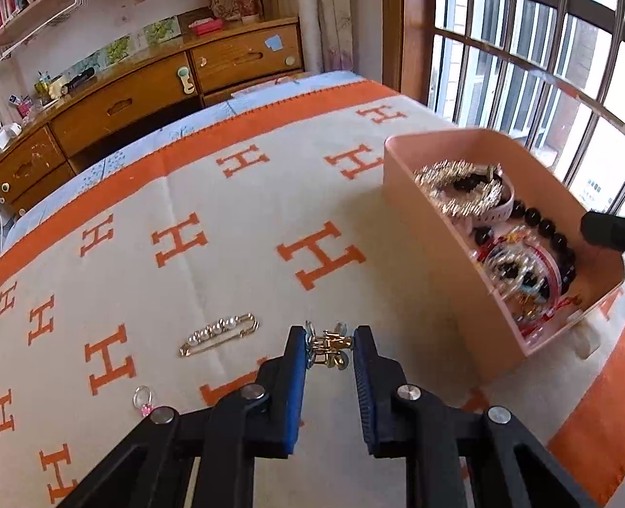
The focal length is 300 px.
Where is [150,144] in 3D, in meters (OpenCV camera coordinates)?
(-0.230, -0.155, 0.356)

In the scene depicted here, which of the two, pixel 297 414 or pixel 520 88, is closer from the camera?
pixel 297 414

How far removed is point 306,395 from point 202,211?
6.90 inches

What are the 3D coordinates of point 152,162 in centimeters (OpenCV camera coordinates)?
(-19.5, -11.2, 31.4)

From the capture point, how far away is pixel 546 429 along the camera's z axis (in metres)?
0.107

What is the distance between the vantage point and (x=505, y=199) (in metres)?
0.187

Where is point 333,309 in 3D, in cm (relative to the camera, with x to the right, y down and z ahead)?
(1.2, 3.3, 17.5)

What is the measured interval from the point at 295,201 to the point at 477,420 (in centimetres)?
20.3

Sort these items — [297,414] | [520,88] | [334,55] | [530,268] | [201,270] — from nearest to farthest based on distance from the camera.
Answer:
[297,414]
[530,268]
[201,270]
[334,55]
[520,88]

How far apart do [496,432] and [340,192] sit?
0.690 ft

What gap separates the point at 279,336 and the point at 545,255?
178mm

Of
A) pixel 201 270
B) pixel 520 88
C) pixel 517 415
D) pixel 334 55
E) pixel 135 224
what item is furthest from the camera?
pixel 520 88

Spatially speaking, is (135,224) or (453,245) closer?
(453,245)

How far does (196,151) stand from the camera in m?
0.311

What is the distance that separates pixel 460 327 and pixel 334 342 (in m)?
0.083

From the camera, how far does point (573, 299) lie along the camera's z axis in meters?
0.146

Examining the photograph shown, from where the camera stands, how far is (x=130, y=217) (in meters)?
0.255

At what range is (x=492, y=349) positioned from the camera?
123mm

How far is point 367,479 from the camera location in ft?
0.370

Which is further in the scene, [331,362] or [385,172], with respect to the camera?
[385,172]

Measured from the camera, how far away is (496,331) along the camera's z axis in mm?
117

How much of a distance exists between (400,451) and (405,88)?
852 millimetres

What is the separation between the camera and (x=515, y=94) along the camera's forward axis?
1.001 meters
